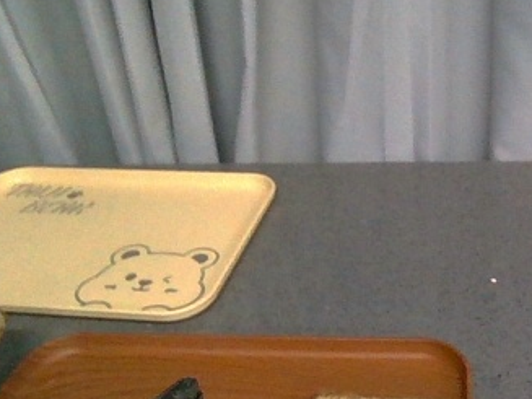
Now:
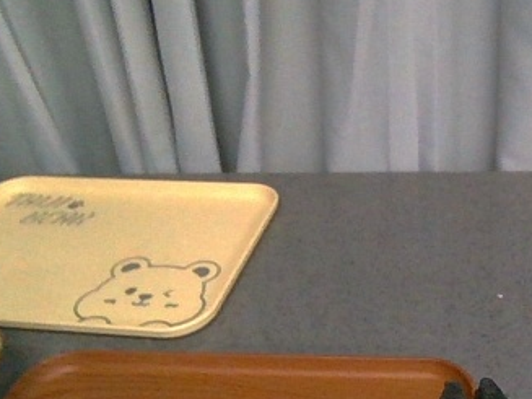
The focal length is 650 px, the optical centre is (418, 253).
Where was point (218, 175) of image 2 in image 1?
[216, 165]
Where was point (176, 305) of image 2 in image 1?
[176, 290]
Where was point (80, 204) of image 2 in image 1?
[79, 194]
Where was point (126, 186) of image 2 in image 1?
[124, 176]
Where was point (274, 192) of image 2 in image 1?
[271, 182]
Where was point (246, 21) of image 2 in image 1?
[243, 14]
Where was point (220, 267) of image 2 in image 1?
[218, 254]
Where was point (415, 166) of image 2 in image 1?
[410, 156]
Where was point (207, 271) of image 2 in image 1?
[206, 257]
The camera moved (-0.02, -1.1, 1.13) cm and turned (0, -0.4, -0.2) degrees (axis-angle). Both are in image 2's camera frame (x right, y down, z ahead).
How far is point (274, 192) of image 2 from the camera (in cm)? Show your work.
In image 1: (271, 182)
Lens distortion: small
With the camera's turn undone = (271, 182) rotated by (0, 0.4, 0.2) degrees = (276, 182)
Disparity in y = 182 − 192 = -10 px
Pixels from centre = 182 − 253 = -71 px
Depth = (focal length × move down − pixels from centre × move ahead) / disparity = (650 × (-1.1) − (-71) × 1.13) / (-10) = (-715 − (-80.23)) / (-10) = -634.77 / (-10) = 63.5 cm
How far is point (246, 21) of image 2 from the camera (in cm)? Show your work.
In image 1: (243, 14)
Lens distortion: small
With the camera's turn undone = (243, 14) rotated by (0, 0.4, 0.2) degrees = (249, 14)
Disparity in y = 14 − 21 = -7 px, too small to triangulate
Depth ≈ 61.1 cm
